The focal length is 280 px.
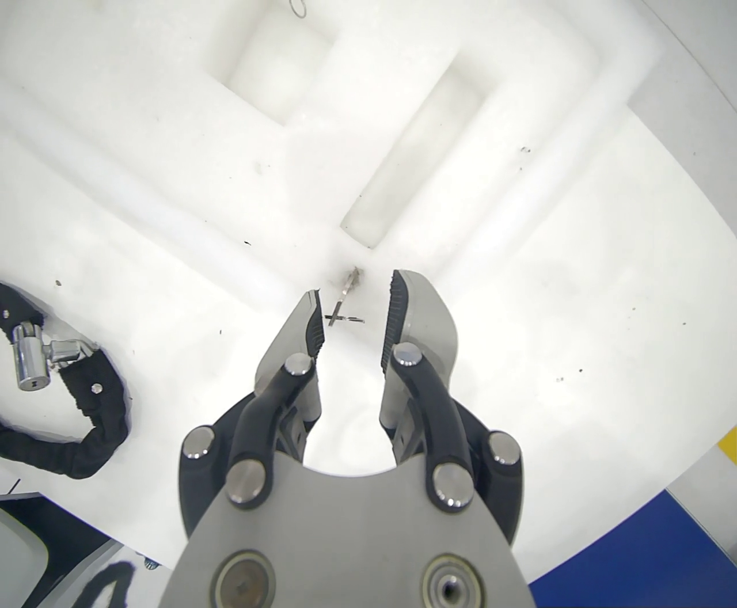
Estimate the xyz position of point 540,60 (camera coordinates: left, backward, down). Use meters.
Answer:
(-0.087, -0.118, -0.108)

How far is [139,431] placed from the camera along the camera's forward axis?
0.763 ft

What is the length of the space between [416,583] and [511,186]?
152 millimetres

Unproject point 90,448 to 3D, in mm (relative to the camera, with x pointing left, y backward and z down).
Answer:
(224, -213, 133)

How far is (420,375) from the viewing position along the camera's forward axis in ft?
0.258

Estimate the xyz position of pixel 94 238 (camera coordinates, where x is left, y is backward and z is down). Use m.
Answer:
(0.184, -0.183, -0.037)

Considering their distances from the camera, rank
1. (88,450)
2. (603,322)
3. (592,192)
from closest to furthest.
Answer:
(592,192) → (603,322) → (88,450)

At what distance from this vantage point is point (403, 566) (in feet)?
0.154

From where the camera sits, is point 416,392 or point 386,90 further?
point 386,90

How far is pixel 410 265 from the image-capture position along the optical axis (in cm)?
15.6

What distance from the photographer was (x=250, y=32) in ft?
0.407

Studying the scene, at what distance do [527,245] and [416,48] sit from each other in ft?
0.413

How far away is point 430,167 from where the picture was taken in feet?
0.453

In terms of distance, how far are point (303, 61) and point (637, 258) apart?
23.3 centimetres

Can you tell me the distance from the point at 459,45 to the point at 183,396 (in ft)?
0.958

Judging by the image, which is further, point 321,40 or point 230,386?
point 230,386

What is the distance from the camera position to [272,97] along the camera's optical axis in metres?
0.133

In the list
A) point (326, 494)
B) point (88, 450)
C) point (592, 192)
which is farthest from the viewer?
point (88, 450)

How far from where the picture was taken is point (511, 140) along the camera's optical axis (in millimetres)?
131

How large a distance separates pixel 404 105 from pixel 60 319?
0.292 metres

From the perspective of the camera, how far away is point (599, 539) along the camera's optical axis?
0.248 m

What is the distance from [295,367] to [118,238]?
18.7cm

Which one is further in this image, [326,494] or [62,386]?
[62,386]
